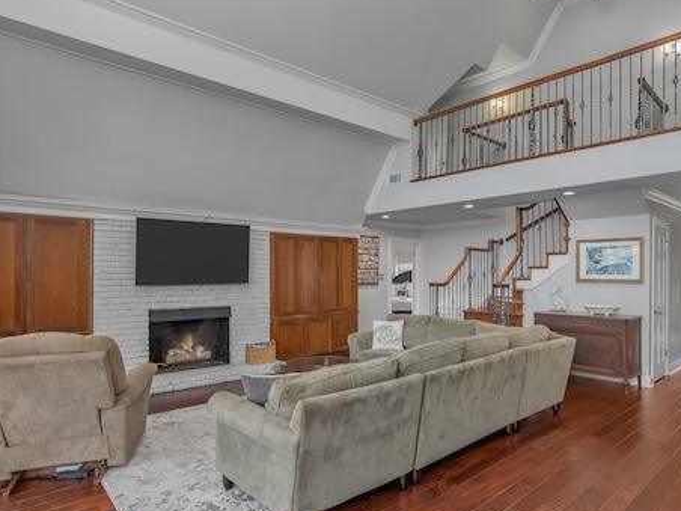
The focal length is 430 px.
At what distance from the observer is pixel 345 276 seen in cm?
829

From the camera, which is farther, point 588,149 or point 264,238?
point 264,238

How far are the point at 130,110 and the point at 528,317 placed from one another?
597cm

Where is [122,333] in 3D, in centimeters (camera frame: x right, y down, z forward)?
(-288, 107, 608)

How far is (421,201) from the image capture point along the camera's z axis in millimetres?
6556

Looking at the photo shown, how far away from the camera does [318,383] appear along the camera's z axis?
256 cm

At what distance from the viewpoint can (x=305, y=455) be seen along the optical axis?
7.62 ft

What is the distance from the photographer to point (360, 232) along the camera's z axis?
28.1 ft

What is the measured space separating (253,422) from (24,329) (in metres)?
4.37

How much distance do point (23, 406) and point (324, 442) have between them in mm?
2131

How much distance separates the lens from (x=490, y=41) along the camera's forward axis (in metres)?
6.67

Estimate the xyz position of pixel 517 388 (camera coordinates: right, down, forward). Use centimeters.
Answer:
(160, 120, 369)

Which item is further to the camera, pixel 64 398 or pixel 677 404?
pixel 677 404

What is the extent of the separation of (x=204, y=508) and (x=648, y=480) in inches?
121

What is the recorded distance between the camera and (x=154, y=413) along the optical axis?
188 inches

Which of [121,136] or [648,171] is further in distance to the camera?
[121,136]

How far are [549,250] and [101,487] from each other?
251 inches

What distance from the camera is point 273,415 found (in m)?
2.59

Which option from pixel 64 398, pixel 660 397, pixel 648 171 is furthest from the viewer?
pixel 660 397

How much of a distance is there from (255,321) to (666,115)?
705 centimetres

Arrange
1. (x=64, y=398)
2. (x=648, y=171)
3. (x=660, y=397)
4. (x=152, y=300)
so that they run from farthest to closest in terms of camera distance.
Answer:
(x=152, y=300) → (x=660, y=397) → (x=648, y=171) → (x=64, y=398)

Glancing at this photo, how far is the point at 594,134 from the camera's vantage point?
6787 millimetres

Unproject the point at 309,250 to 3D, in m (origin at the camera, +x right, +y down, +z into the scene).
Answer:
(-0.52, -0.06, 7.85)
